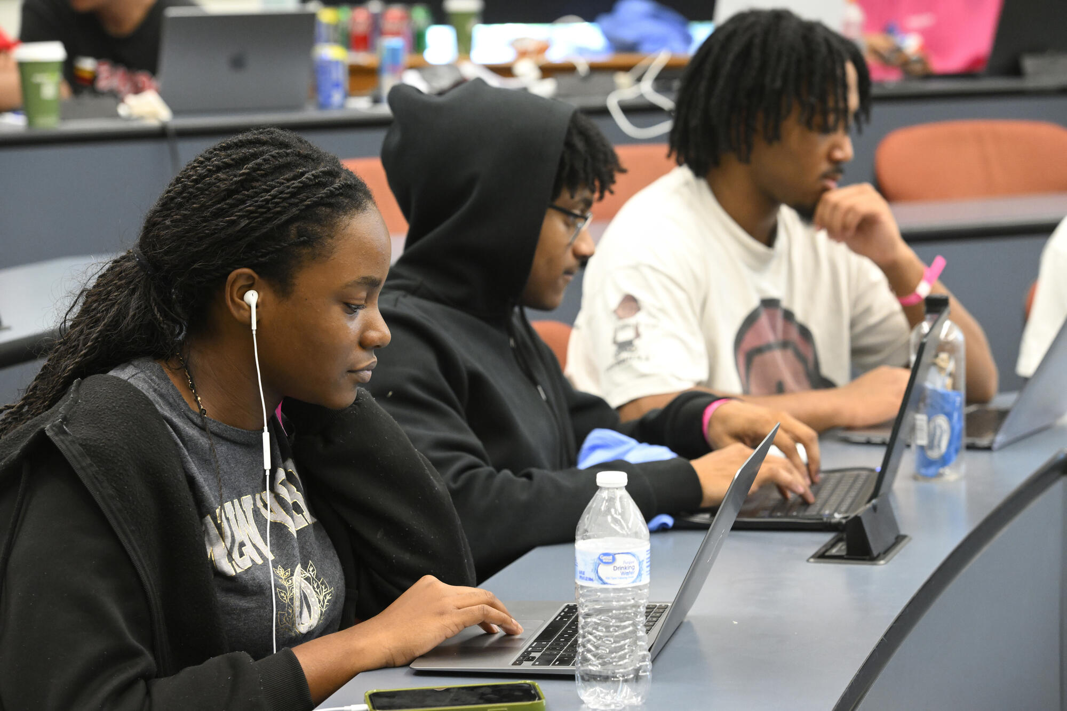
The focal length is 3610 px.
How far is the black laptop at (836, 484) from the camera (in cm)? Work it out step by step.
Endpoints: (676, 525), (948, 311)
Actual span ≈ 34.6 cm
Span in pixels = √((948 − 676)² + (525 − 311)²) = 346 px
Distance from the camera = focal length × actual span ÷ span in pixels = 3610 × 34.6 ÷ 346 = 361.0 cm
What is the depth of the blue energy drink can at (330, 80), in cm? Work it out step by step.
Endpoints: (330, 43), (331, 109)
Actual span ≈ 9.3 cm
Span in pixels = √((331 − 330)² + (109 − 43)²) = 66 px
Distance from the camera = focal length × actual span ÷ span in pixels = 3610 × 9.3 ÷ 66 = 508.7 cm
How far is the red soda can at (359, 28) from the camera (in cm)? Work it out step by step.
Endpoints: (361, 5), (361, 51)
Actual span ≈ 7.4 cm
Span in pixels = 51 − 5 = 46 px
Distance from the camera = focal length × actual span ÷ span in pixels = 3610 × 7.4 ÷ 46 = 580.7 cm
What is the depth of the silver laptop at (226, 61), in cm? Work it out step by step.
Endpoints: (158, 62), (312, 62)
Actual span ≈ 21.0 cm
Span in pixels = 312 − 158 = 154 px
Distance from the camera = focal length × actual span ÷ span in pixels = 3610 × 21.0 ÷ 154 = 492.3 cm
